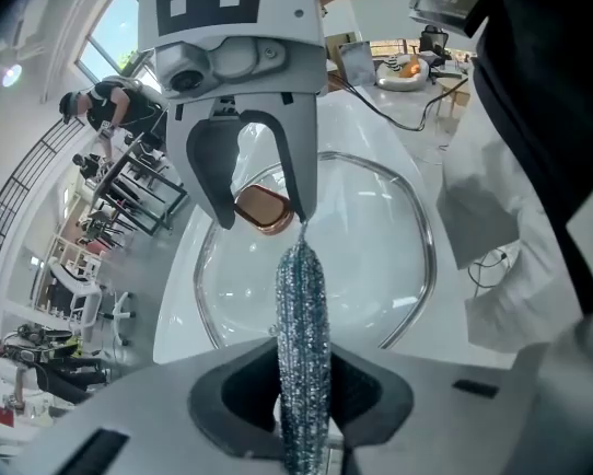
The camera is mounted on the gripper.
I'd like the distance from the camera to the cloth near column 303, row 335. Tell me briefly.
Answer:
Roughly 2.5 inches from the viewpoint.
Quick check: how far is the lid near column 381, row 247 from the cloth near column 303, row 335? Answer in a sentence.
Answer:
I'd say 5.4 inches.
Depth of the knob near column 263, row 208 from the viewer? Answer in a sentence.
Answer:
That's 5.5 inches.
Depth estimate for the lid near column 381, row 247, please. Tell me briefly.
Answer:
Close to 6.4 inches.
please estimate depth for the spot at column 367, row 278
Answer in a sentence.
Answer:
It's roughly 6.0 inches from the lens.
How distant is the knob near column 263, row 208 from the spot at column 361, row 292? Tell me briefly.
Answer:
Around 4.8 inches.
